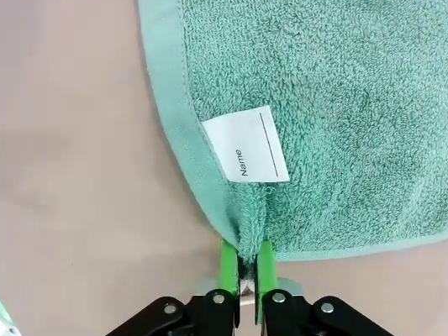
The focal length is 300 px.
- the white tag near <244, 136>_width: 2.8 centimeters
